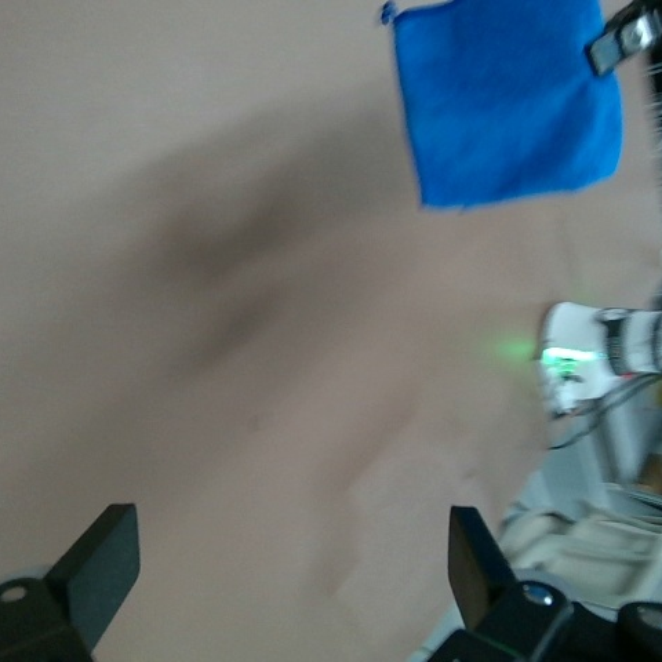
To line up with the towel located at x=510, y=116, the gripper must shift right.
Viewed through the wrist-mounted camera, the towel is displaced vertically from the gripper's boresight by 19.7 centimetres up.
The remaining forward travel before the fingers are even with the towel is 22.6 centimetres.
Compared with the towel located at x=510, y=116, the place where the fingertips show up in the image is lower.
